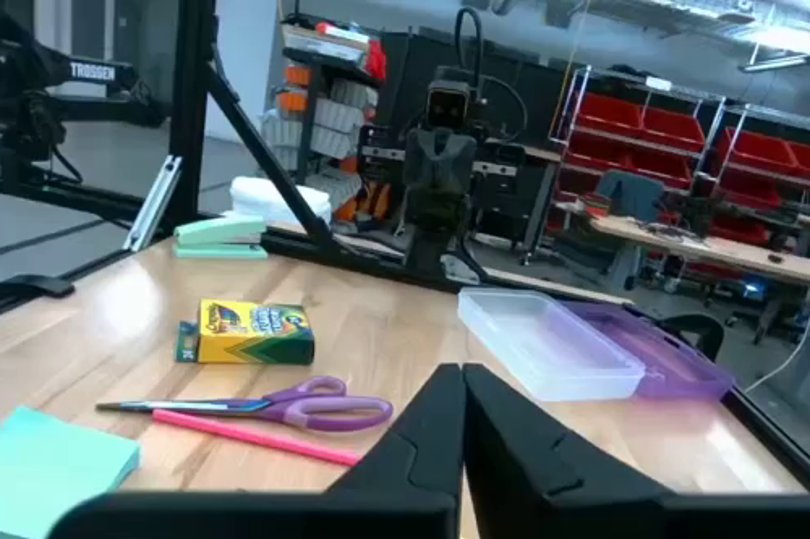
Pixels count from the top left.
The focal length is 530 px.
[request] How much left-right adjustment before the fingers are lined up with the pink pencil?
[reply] 10.8 cm left, roughly.
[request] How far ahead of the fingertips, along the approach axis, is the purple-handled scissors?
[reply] About 24.6 cm, forward only.
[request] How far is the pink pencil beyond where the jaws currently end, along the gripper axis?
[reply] Still 20.7 cm.
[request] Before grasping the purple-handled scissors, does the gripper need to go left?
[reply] Yes
